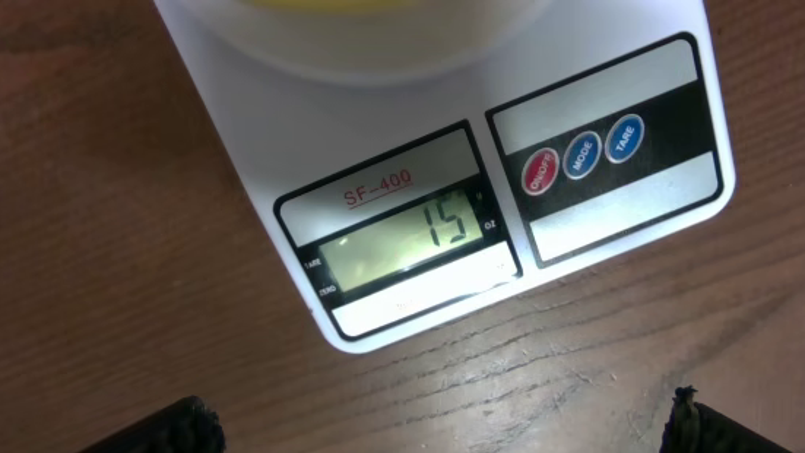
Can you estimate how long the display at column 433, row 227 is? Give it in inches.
about 2.0 in
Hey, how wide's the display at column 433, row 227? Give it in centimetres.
about 1.8 cm
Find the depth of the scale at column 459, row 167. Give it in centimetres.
about 15.1 cm
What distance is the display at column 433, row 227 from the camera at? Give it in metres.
about 0.157 m
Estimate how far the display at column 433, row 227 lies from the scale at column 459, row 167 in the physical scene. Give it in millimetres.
about 21 mm
